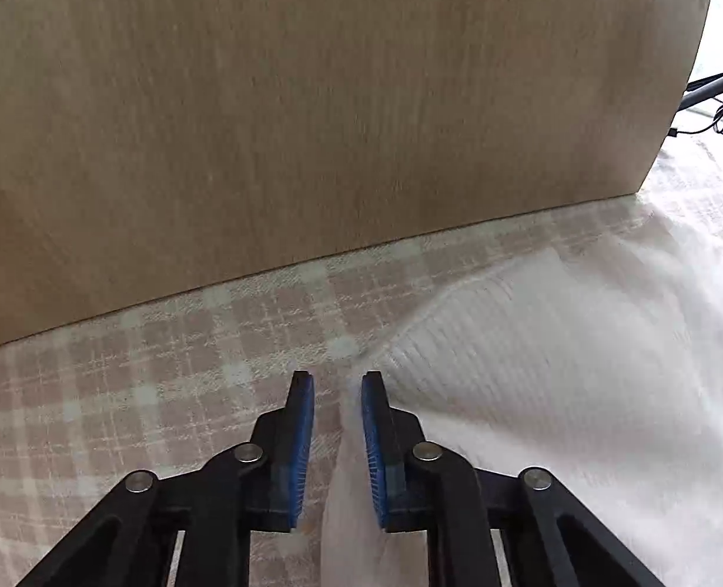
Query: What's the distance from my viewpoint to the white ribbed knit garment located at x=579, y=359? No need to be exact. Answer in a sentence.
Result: I'd say 146 mm.
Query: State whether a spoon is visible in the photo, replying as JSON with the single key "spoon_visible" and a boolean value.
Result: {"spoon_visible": false}
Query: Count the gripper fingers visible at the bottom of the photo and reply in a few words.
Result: Two gripper fingers
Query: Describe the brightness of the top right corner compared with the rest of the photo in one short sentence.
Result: The top right corner is much brighter than the rest and looks washed out.
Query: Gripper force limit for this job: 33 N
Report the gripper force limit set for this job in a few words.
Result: 33 N
